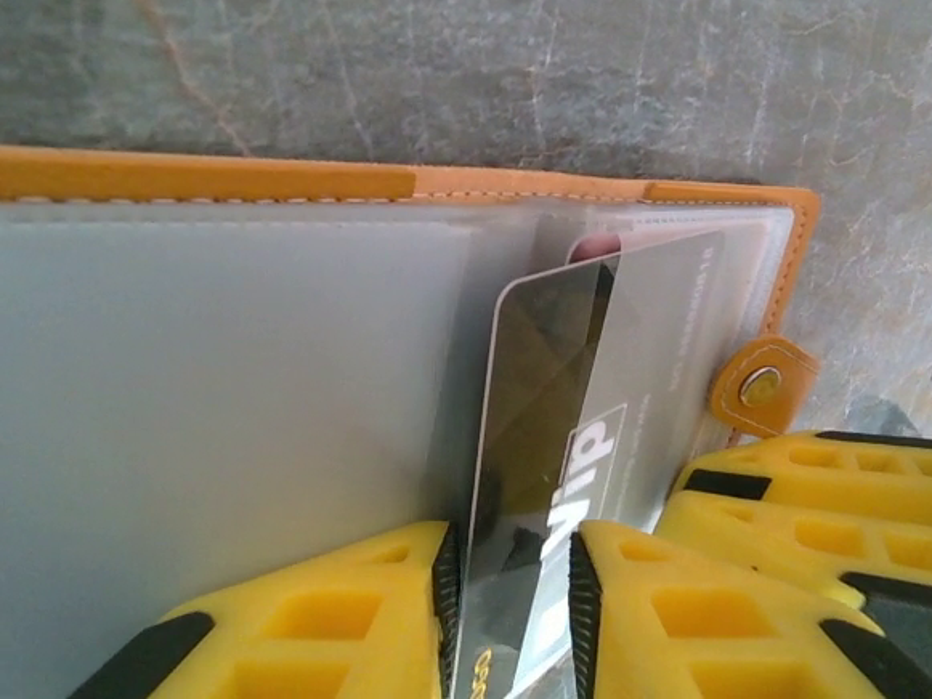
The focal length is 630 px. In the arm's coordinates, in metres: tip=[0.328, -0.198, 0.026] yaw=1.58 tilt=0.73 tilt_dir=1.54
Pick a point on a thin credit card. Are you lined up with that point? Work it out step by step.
Thin credit card: at (594, 337)
Going straight down, the gripper lands at: (494, 532)
Error right in the picture ≈ 0.022 m
Error up in the picture ≈ 0.026 m
Picture right, in the arm's axes = (cos(yaw), sin(yaw)) = (cos(1.58), sin(1.58)) = (-0.009, 1.000)
Picture up, in the arm's axes = (-sin(yaw), cos(yaw)) = (-1.000, -0.009)
Move = error right * picture right + error up * picture up = 0.022 * (-0.009, 1.000) + 0.026 * (-1.000, -0.009) = (-0.026, 0.022) m
Target = tip + move = (0.328, -0.198) + (-0.026, 0.022) = (0.302, -0.176) m
Distance to move = sqrt((-0.026)^2 + 0.022^2) = 0.034 m
Lined up (within 0.02 m)? 0.034 >= 0.02, so no
